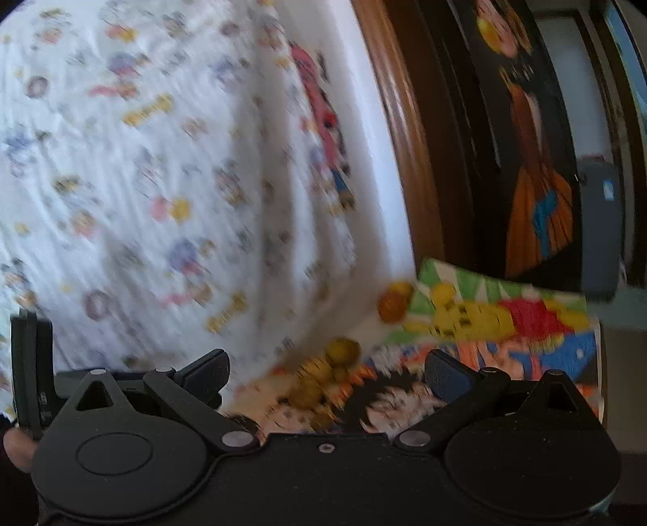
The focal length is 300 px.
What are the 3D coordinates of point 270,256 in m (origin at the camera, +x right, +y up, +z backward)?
(-0.086, 0.034, -0.456)

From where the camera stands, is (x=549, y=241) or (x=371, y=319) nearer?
(x=371, y=319)

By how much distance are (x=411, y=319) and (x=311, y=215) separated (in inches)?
11.40

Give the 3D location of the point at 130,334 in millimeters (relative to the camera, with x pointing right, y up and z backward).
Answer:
(-228, -64, -293)

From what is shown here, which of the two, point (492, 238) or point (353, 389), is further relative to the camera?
point (492, 238)

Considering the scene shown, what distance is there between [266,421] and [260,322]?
5.75 inches

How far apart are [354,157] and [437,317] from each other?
371mm

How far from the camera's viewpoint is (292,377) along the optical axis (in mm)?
486

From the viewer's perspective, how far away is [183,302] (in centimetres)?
34.0

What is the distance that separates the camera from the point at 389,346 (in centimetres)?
51.2

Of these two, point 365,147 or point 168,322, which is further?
point 365,147

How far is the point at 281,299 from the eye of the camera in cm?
46.8

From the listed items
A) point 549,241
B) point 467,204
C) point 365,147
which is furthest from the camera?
point 549,241

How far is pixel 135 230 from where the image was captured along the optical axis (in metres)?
0.293

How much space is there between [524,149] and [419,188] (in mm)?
547

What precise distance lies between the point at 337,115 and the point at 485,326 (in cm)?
50.6

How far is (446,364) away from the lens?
10.4cm

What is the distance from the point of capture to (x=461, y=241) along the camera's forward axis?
0.672 metres

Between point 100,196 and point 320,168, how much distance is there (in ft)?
1.160

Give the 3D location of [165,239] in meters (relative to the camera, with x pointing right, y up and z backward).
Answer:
(-0.191, 0.046, -0.320)

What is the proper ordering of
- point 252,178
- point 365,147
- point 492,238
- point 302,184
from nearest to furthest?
point 252,178 < point 302,184 < point 365,147 < point 492,238

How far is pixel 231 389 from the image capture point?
398 mm

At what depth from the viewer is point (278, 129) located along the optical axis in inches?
17.49
